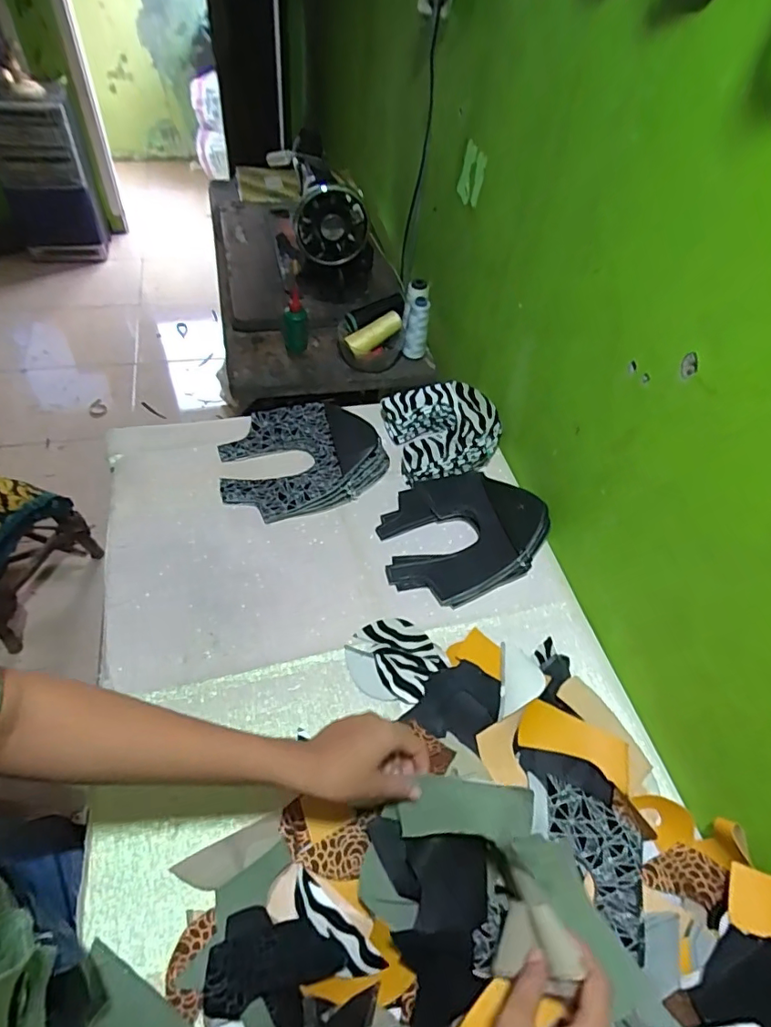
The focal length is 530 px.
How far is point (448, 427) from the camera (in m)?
0.810
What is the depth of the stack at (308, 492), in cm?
80.1
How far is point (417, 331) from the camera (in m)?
0.968
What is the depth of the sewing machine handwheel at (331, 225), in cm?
96.7
